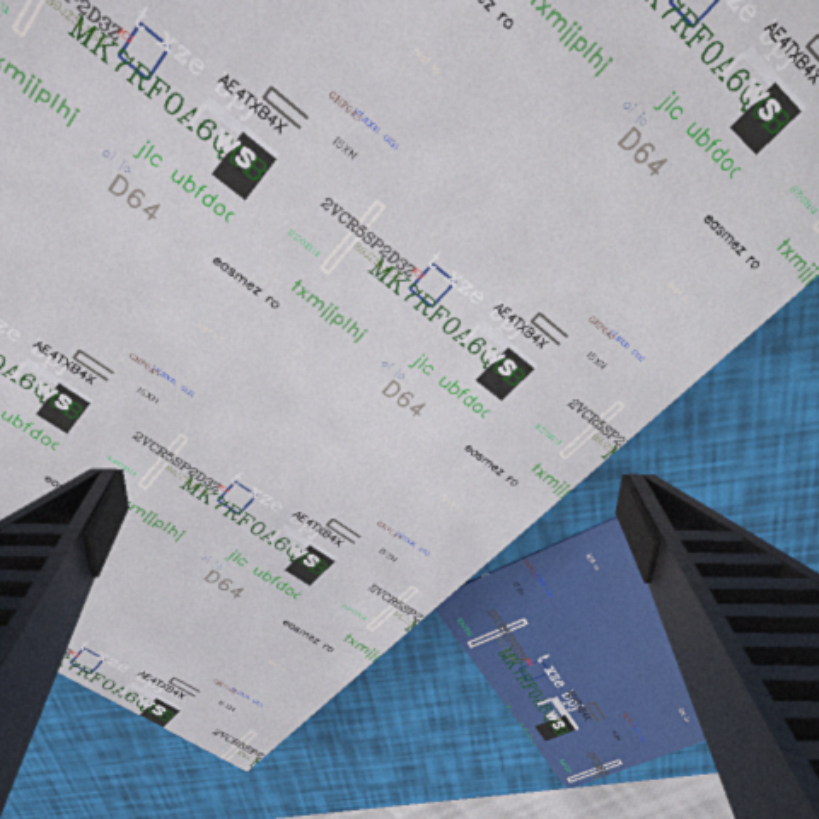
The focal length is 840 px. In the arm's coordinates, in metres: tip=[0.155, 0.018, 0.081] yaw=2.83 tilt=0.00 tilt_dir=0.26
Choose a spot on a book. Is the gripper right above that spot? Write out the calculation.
Book: pixel (290, 289)
Going straight down, the gripper lands at: (376, 305)
Gap right in the image ≈ -0.017 m
Gap up in the image ≈ 0.003 m
Image right, in the arm's axes = (cos(yaw), sin(yaw)) = (cos(2.83), sin(2.83)) = (-0.952, 0.307)
Image up, in the arm's axes = (-sin(yaw), cos(yaw)) = (-0.307, -0.952)
Move = gap right · image right + gap up · image up = -0.017 · (-0.952, 0.307) + 0.003 · (-0.307, -0.952) = (0.015, -0.008) m
New position = tip + move = (0.155, 0.018) + (0.015, -0.008) = (0.170, 0.010) m
Length of the move = √(0.015² + (-0.008)²) = 0.017 m
Lined up (within 0.02 m)? 0.017 < 0.02, so yes
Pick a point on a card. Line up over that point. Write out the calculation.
Card: pixel (577, 654)
Going straight down, the gripper lands at: (376, 305)
Gap right in the image ≈ 0.055 m
Gap up in the image ≈ -0.104 m
Image right, in the arm's axes = (cos(yaw), sin(yaw)) = (cos(2.83), sin(2.83)) = (-0.952, 0.307)
Image up, in the arm's axes = (-sin(yaw), cos(yaw)) = (-0.307, -0.952)
Move = gap right · image right + gap up · image up = 0.055 · (-0.952, 0.307) + (-0.104) · (-0.307, -0.952) = (-0.020, 0.116) m
New position = tip + move = (0.155, 0.018) + (-0.020, 0.116) = (0.135, 0.134) m
Length of the move = √((-0.020)² + 0.116²) = 0.118 m
Lined up already (within 0.02 m)? 0.118 ≥ 0.02, so no
